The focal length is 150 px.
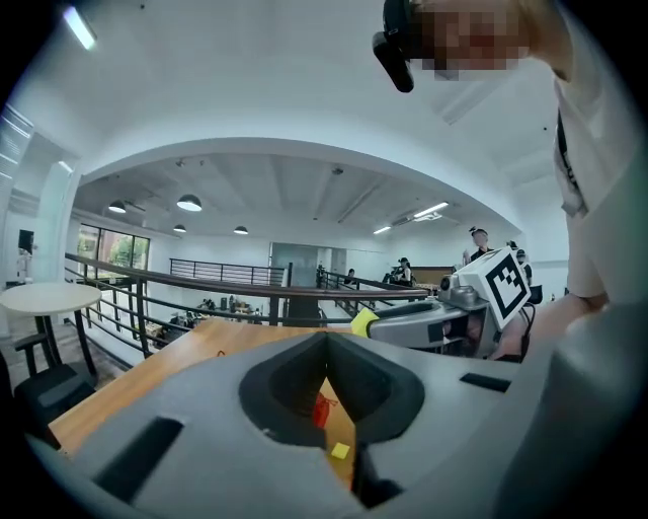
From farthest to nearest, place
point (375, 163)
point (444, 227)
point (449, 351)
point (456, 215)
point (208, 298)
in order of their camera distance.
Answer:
point (208, 298) > point (444, 227) > point (456, 215) > point (375, 163) > point (449, 351)

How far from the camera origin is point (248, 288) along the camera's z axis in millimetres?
1016

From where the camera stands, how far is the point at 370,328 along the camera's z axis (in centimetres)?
16.1

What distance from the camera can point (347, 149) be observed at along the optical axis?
1.149 metres

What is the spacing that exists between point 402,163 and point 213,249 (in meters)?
7.493

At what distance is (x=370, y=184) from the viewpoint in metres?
4.041

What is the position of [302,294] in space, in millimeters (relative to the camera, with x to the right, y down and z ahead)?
(-151, 271, 1075)

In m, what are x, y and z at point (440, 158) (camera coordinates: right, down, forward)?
(1.419, -1.186, 1.389)

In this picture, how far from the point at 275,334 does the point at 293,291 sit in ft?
1.076

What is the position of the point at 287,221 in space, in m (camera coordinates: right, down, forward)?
(-1.549, -1.512, 6.366)

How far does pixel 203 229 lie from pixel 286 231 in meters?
3.847

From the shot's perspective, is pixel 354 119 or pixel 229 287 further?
pixel 354 119

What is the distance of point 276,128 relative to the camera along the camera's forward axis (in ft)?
3.439

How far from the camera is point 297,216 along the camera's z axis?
21.103 ft

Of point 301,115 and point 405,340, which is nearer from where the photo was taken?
point 405,340

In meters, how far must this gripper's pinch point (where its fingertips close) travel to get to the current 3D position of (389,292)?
1.255

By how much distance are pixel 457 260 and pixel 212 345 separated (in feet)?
19.490

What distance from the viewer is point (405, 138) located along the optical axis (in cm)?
130.0

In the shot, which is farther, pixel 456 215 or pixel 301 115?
pixel 456 215

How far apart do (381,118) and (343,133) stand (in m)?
0.600

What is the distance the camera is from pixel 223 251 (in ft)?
20.143

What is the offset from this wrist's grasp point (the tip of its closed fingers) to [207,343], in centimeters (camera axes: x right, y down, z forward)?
(-56.9, 36.4, 46.7)

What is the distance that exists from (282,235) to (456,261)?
648.1 centimetres

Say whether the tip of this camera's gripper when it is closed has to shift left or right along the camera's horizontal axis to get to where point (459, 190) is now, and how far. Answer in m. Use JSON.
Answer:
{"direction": "right", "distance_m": 1.628}

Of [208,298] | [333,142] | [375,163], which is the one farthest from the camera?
[208,298]

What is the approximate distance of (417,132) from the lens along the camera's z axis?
1.358 metres

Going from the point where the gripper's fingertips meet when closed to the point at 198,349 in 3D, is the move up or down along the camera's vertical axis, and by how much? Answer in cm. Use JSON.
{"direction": "down", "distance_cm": 36.2}
